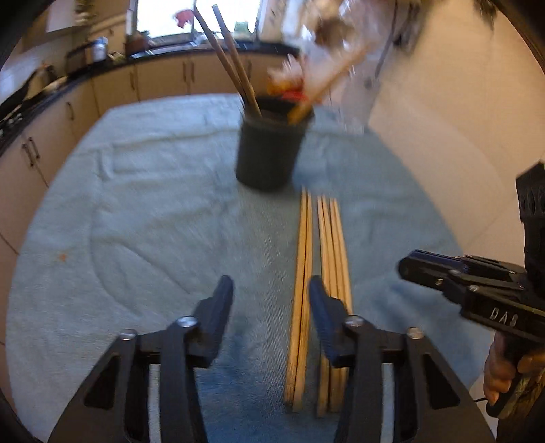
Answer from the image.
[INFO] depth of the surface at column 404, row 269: 14.4 cm
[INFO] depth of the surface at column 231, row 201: 23.1 cm
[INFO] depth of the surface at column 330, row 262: 19.9 cm
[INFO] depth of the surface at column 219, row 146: 29.5 cm
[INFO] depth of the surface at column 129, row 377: 4.2 cm
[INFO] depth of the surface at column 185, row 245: 18.7 cm
